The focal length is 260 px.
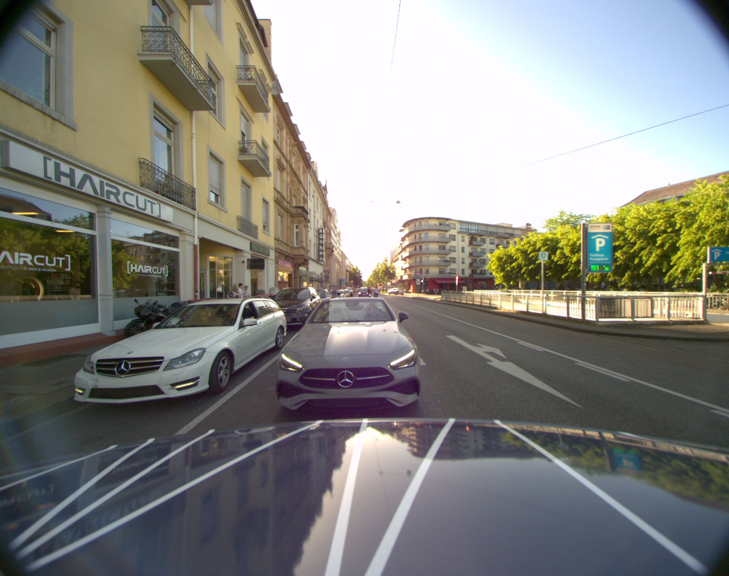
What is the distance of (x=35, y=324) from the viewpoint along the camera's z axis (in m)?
5.40

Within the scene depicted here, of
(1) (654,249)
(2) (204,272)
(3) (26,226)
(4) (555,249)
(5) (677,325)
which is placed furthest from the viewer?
(4) (555,249)

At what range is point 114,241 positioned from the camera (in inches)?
280

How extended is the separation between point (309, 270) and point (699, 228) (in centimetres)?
3026

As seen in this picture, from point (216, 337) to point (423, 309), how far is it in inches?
612

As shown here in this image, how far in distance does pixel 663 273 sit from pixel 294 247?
28021 mm

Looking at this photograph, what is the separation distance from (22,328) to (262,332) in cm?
473

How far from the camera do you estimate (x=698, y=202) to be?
49.6 ft

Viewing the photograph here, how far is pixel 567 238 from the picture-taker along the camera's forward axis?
26.5m

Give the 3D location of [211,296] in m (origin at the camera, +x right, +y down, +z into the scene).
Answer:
(-9.34, 0.36, 15.50)

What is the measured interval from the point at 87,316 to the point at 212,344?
511cm

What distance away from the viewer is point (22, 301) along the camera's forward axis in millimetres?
8067

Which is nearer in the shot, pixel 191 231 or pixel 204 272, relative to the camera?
pixel 191 231

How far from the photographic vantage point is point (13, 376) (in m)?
4.77

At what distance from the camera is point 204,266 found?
43.8 feet

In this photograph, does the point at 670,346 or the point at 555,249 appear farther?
the point at 555,249

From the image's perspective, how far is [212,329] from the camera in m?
5.60

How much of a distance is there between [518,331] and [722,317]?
10729 millimetres

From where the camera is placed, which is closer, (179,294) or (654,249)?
(179,294)

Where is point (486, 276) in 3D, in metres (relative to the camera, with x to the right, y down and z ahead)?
(31.33, -3.69, 66.57)

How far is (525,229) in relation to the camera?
244ft

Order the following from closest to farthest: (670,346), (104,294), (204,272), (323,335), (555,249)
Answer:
(323,335), (104,294), (670,346), (204,272), (555,249)

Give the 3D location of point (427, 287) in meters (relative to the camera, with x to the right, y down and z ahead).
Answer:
(15.73, -0.82, 65.49)
